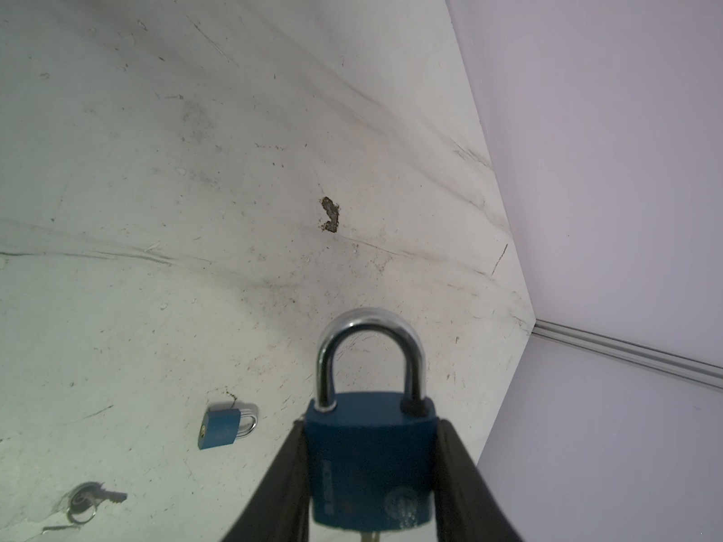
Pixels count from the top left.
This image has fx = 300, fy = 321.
Let me know the depth of the point at (164, 325). I need it in centimeters. A rough figure will do. Digits only.
21
farther from camera: the point at (174, 285) or the point at (411, 439)?
point at (174, 285)
Say whether the point at (301, 272) is located less than 10 centimeters from the camera that shot this. (yes/no)
No
Tell which is farther away: the point at (181, 36) or the point at (539, 341).
point at (539, 341)
Estimate how far from the lens the point at (611, 249) is. I need it in centimeters. A rough figure will do. Digits only.
48
Work out how far the point at (539, 341) is from the point at (611, 249). I need it in centimeters. A rough figure will do. Digits only.
33
